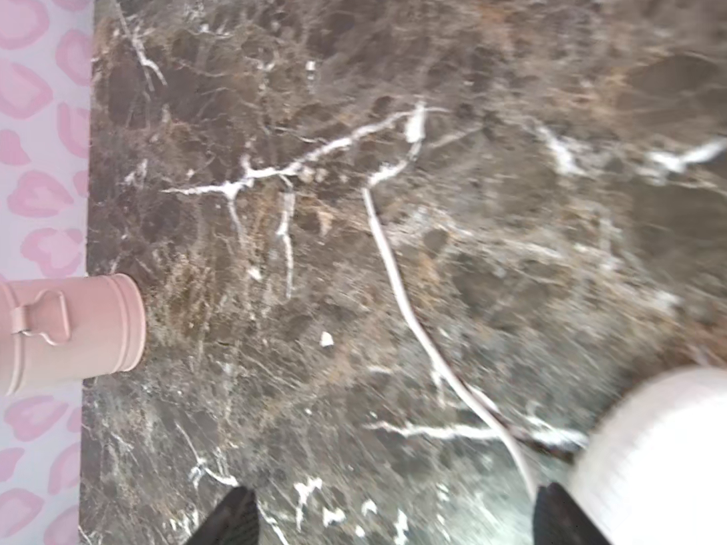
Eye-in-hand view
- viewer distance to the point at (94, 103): 503 millimetres
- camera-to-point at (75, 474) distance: 639 millimetres
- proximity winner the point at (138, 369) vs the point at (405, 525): The point at (405, 525)
